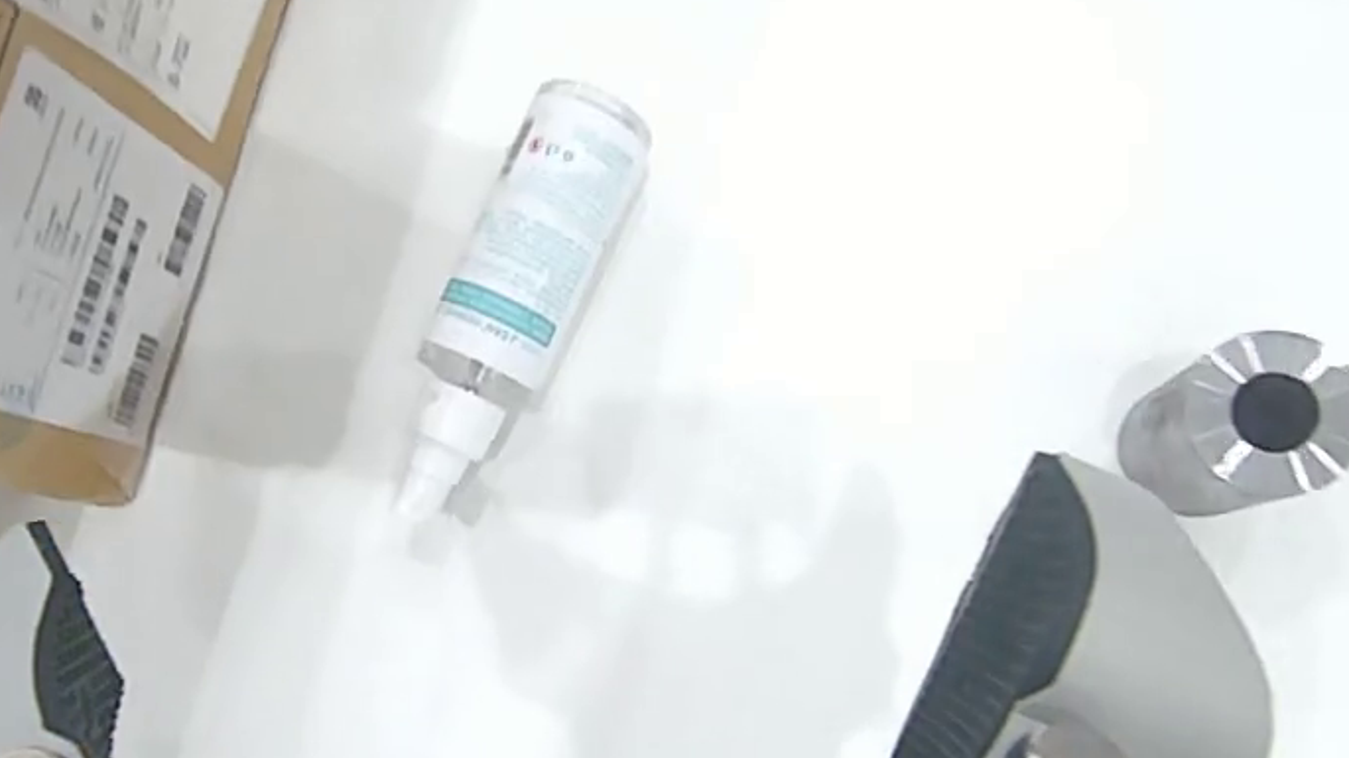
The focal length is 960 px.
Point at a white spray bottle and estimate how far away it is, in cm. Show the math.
Pixel: (526, 252)
Endpoints: (411, 519), (611, 97)
Size in the image = √((611 - 411)² + (519 - 97)²) = 467 px
Physical size ≈ 14.3 cm
Distance = focal length · physical size / size in the image = 960 · 14.3 / 467 = 29.4 cm
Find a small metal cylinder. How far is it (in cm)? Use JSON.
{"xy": [1243, 422], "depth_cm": 21.0}
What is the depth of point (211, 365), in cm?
34.4
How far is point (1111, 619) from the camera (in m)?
0.077
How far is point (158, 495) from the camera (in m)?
0.343
